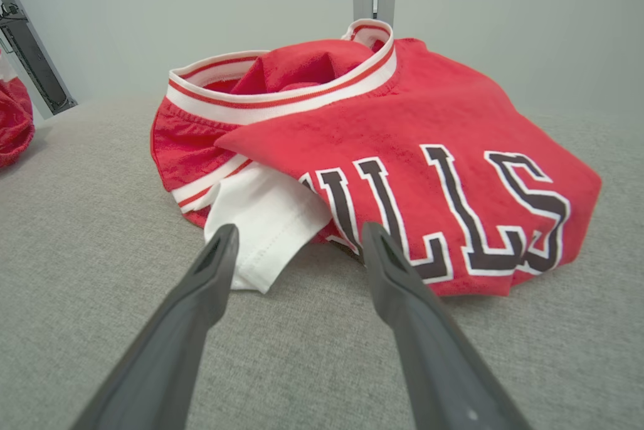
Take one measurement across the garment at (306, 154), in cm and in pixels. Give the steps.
Actual span ≈ 24.2 cm
Endpoints: (152, 151), (579, 160)
Apparent span = √((579 − 152)² + (160 − 151)²) = 427 px
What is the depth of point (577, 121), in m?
0.266
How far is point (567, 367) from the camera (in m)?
0.121
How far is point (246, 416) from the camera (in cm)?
12.8
